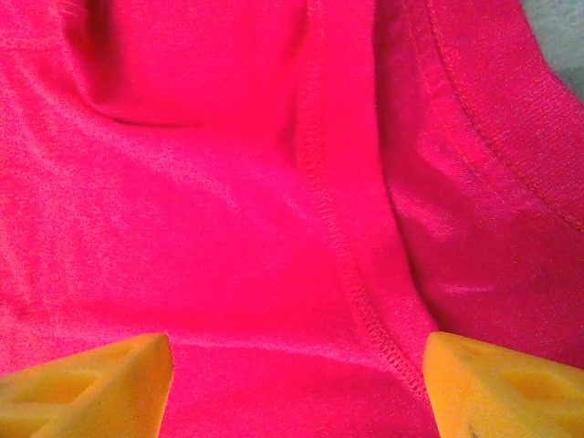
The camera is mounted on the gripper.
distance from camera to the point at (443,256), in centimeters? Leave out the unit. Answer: 11.5
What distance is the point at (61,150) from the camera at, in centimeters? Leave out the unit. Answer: 22.7
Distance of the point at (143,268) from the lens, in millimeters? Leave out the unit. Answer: 206
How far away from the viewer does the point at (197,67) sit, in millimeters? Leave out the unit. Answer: 151
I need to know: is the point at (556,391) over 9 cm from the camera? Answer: no
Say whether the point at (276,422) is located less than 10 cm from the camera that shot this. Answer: no
